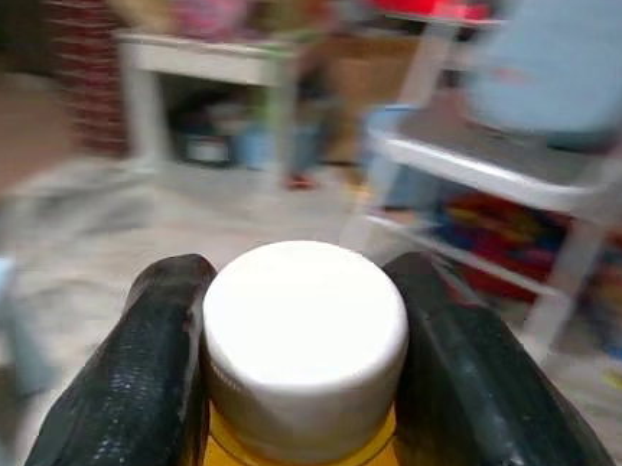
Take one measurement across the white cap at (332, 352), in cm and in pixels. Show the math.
Real size ≈ 2.3 cm
Endpoints: (209, 352), (401, 352)
Size in pixels = 401 - 209 = 192 px
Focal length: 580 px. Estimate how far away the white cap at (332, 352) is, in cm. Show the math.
Depth = focal length × real size / size in pixels = 580 × 2.3 / 192 = 6.9 cm
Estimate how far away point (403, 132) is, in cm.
107.1
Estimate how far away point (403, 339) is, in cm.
7.1
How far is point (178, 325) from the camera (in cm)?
7.0
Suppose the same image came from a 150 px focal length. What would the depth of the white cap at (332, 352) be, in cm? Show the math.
Depth = focal length × real size / size in pixels = 150 × 2.3 / 192 = 1.8 cm
